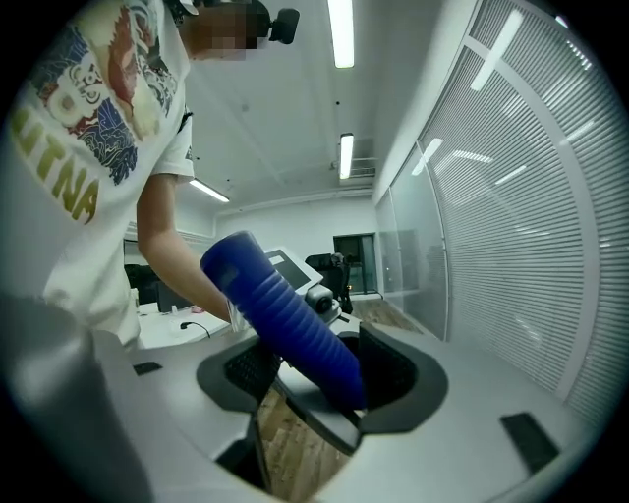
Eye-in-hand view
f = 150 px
### The point at column 316, row 135 or the point at column 418, row 309, which one's closer? Answer in a sentence.
It looks like the point at column 418, row 309 is nearer.

### From where this photo was taken, how far away is the point at column 314, row 233? Tell me briefly.
Estimated at 4.40 m.

### Calculate the distance from the point at column 209, row 214 to the point at column 418, row 309. Tell me briefly.
Just about 6.12 m.

### Find the real distance, not the image one, between the point at column 350, row 197 and the point at column 256, row 211. Tell me briefly.
approx 3.07 m

### Which would the camera see as farther away: the point at column 296, row 149 or the point at column 350, row 197? Answer in a sentence.
The point at column 350, row 197 is deeper.

### Is the separation between the point at column 209, row 214 and the camera under 7.7 m?
Yep

### please estimate depth for the point at column 256, row 211
Answer in a sentence.
The depth is 4.59 m.

